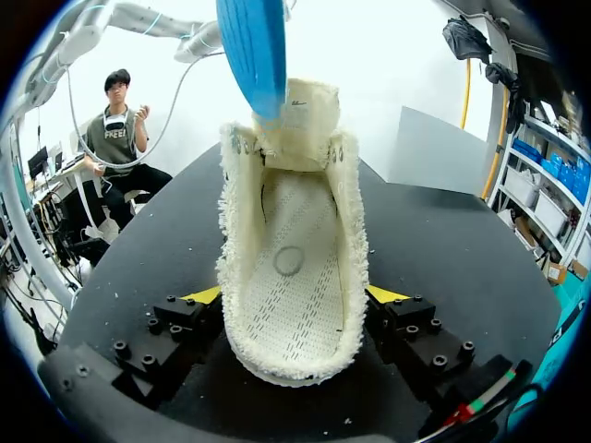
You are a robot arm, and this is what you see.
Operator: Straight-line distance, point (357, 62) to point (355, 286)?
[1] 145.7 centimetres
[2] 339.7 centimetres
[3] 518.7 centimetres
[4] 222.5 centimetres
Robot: 1
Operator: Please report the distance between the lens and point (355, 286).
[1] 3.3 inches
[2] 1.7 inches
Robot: 1
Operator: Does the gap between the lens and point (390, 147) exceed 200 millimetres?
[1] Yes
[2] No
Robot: 1
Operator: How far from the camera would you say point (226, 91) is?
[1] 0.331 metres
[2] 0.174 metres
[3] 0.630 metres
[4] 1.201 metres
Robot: 4
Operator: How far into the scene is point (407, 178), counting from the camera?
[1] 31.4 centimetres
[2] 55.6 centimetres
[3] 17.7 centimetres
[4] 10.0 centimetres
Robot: 1
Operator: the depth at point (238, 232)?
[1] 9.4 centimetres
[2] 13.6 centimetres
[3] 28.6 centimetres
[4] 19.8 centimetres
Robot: 1
